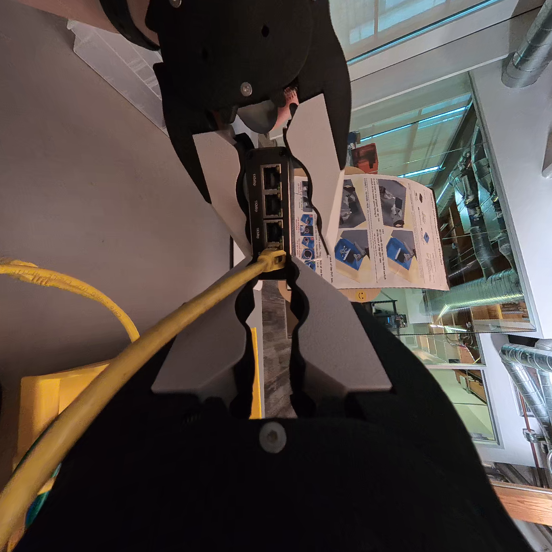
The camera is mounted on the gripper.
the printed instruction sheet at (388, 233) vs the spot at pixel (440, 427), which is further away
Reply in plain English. The printed instruction sheet at (388, 233) sits farther back.
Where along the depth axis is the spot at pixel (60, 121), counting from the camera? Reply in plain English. The camera is 268 millimetres from the spot at pixel (60, 121).
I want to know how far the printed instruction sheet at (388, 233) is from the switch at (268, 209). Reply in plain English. Estimated: 479 millimetres.
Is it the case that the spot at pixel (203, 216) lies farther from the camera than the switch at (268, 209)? yes
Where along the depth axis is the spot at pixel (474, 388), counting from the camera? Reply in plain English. 4739 millimetres or so.
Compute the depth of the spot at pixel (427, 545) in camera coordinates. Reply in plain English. It's about 37 millimetres away.
